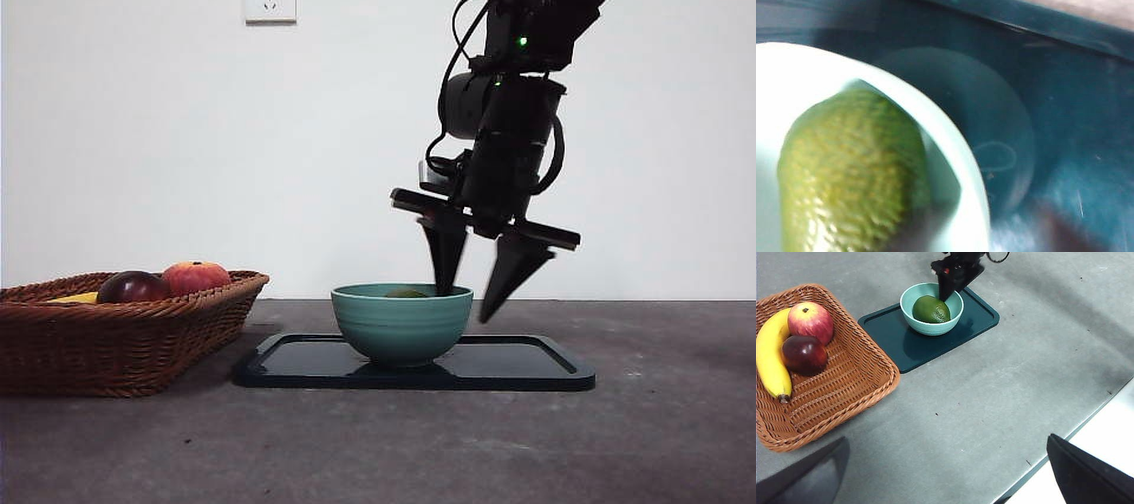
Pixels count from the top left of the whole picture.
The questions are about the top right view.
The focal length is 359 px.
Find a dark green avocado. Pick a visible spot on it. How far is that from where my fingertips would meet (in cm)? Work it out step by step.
Where the fingertips would meet: pixel (990, 211), depth ≈ 12.3 cm
Dark green avocado: pixel (849, 186), depth ≈ 11.0 cm
Ahead = object depth - fingertip depth = 11.0 - 12.3 = -1.3 cm
Right of the fingertips ≈ -4.3 cm
Down from the fingertips ≈ -1.1 cm
Total distance = √(ahead² + right² + down²) = √((-1.3)² + (-4.3)² + (-1.1)²) = 4.6 cm
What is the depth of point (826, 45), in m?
0.15
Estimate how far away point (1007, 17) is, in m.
0.13
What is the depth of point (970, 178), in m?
0.11
